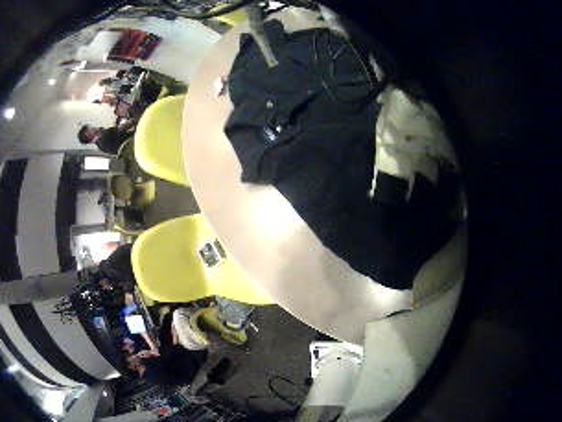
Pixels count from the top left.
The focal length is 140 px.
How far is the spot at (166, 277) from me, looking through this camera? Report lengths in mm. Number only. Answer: 474
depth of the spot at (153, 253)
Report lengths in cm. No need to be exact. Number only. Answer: 45
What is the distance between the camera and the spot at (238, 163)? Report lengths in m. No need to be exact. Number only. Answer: 0.23
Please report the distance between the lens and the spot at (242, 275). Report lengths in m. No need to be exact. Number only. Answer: 0.59
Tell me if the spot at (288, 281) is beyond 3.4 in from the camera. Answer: yes
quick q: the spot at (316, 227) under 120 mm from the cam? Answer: no
